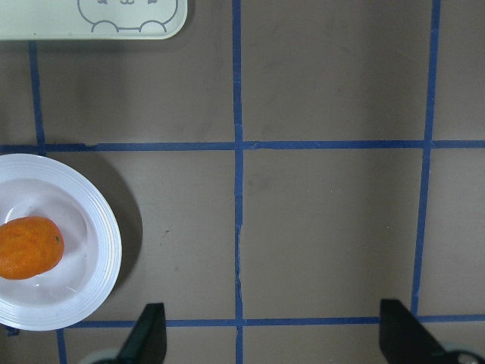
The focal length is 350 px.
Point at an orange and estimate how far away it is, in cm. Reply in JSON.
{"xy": [31, 240], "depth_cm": 39.7}
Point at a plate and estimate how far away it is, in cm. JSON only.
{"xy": [39, 186], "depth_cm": 42.6}
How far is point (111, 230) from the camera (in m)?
0.43
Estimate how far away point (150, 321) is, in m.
0.13
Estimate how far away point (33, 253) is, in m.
0.40
